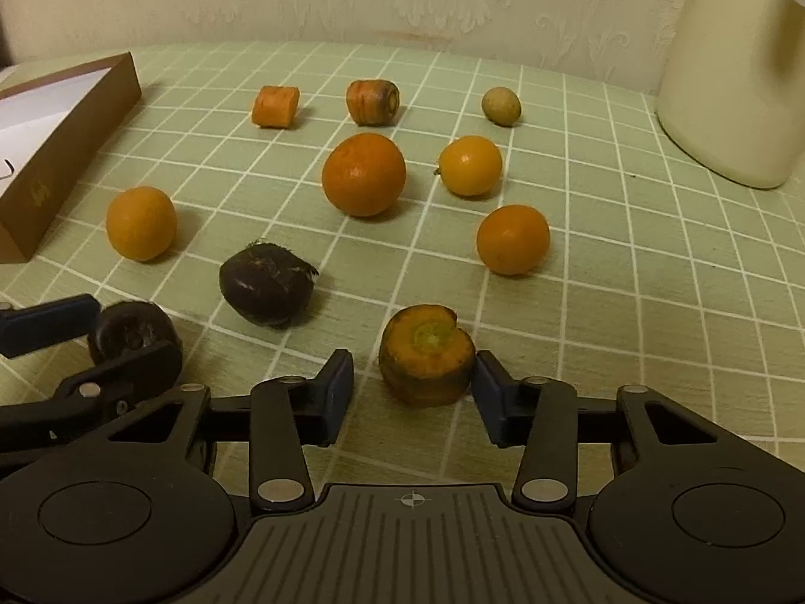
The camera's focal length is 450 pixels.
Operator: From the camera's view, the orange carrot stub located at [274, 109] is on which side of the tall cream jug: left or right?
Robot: Left.
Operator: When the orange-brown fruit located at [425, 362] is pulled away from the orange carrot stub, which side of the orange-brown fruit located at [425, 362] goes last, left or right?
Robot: Left.
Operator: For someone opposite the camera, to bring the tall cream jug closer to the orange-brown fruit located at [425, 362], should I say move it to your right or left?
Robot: Right.
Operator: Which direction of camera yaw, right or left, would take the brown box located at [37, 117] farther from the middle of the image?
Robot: Right.
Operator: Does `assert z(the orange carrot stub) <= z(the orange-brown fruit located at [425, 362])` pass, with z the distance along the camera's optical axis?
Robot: No.
